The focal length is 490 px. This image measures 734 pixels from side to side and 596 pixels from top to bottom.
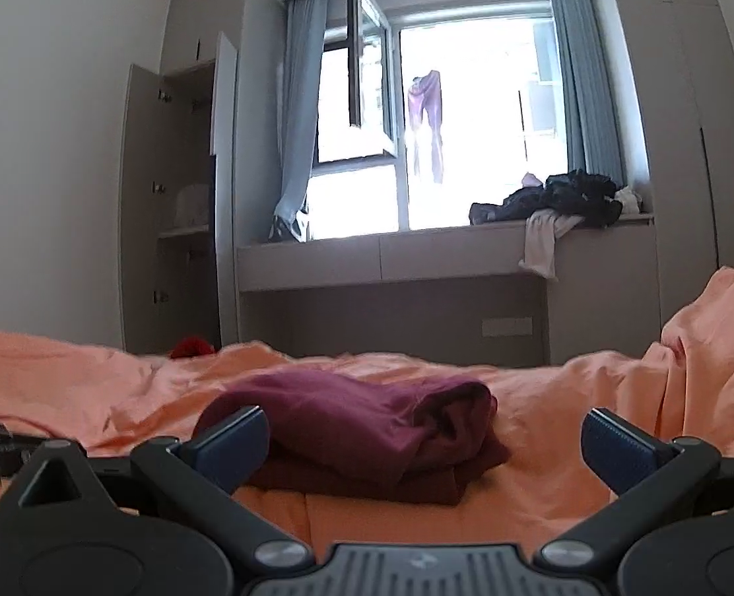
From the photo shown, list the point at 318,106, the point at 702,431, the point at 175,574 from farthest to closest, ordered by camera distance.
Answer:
the point at 318,106, the point at 702,431, the point at 175,574

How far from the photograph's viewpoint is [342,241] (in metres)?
2.18

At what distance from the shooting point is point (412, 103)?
2.82m

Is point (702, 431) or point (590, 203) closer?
point (702, 431)

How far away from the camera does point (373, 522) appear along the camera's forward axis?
29.8cm

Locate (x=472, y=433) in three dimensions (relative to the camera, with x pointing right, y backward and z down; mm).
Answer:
(74, -337, 98)

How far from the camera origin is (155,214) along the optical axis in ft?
8.08

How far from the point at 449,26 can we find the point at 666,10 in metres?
1.38

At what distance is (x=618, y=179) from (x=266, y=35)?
2.14 meters

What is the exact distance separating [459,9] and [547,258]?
1723 mm

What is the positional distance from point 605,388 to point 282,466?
1.156 feet

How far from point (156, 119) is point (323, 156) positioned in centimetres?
103.9

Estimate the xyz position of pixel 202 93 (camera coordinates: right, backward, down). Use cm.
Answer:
(-102.1, -266.0, -121.7)

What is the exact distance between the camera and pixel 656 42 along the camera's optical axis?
68.01 inches

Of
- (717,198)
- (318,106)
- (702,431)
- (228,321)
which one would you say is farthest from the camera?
(318,106)

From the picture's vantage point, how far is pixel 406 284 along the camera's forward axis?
2617mm

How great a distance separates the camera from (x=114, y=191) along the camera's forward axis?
7.215 ft

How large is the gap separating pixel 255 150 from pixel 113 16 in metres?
1.15

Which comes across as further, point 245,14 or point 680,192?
point 245,14

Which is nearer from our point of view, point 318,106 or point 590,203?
point 590,203

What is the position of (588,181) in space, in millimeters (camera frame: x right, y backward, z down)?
(939, -1906, -503)

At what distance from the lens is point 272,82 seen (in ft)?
8.73

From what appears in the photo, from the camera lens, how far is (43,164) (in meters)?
1.77
